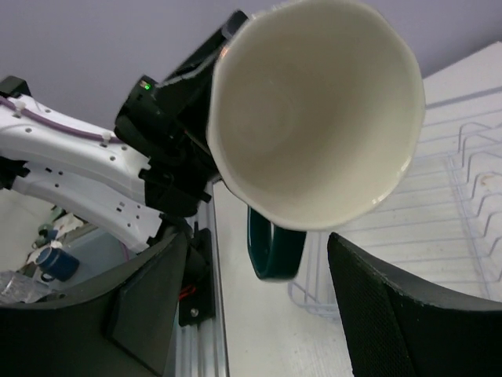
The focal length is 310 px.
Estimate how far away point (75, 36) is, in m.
0.542
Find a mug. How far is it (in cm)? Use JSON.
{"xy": [318, 101], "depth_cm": 15.6}
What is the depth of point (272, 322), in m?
0.472
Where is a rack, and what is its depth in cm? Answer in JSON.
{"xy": [436, 228], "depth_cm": 44.9}
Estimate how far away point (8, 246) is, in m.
2.013
